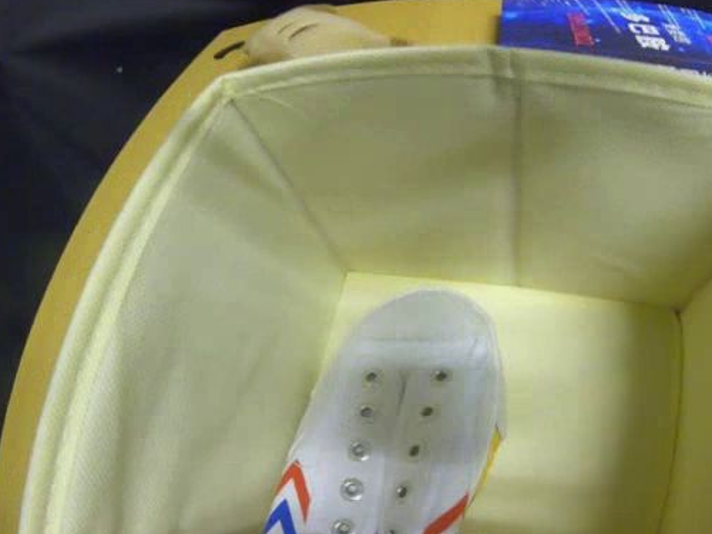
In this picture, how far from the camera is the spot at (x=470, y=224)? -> 201 mm.
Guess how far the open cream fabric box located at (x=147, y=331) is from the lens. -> 127 mm.
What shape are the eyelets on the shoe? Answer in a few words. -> Small and round
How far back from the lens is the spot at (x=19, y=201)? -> 700 mm.
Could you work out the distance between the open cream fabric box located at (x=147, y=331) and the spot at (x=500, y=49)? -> 136 mm.
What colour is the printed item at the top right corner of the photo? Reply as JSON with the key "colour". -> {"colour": "blue"}
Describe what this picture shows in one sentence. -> A white shoe with red and blue stripes and no laces lies inside an open pale yellow fabric box, with a tan plush-like object and a blue printed item behind it.
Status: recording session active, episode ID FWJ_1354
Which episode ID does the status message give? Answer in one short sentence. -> The episode ID is FWJ_1354.
